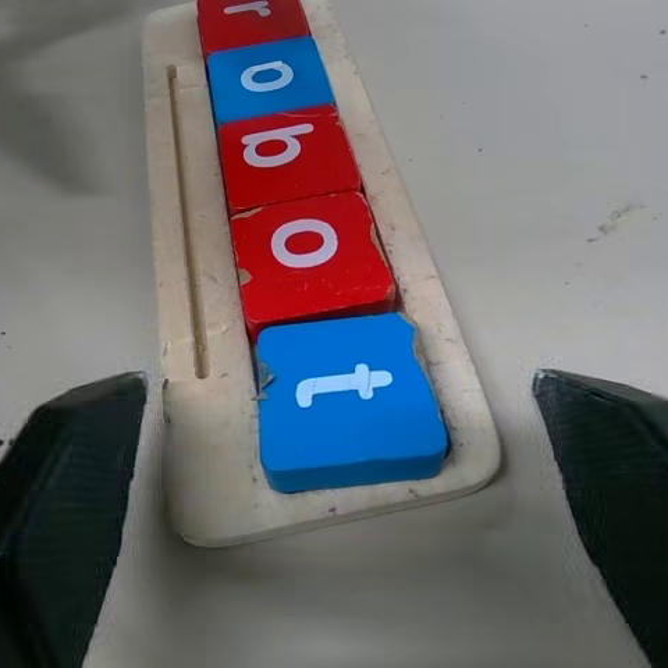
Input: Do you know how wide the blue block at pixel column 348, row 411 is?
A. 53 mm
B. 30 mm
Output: B.
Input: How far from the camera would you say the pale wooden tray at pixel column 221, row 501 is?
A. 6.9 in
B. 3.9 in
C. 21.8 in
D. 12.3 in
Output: B.
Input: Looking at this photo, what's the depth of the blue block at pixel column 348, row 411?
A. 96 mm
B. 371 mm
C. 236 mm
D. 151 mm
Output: A.
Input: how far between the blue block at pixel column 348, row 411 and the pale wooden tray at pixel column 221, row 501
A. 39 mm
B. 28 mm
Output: B.
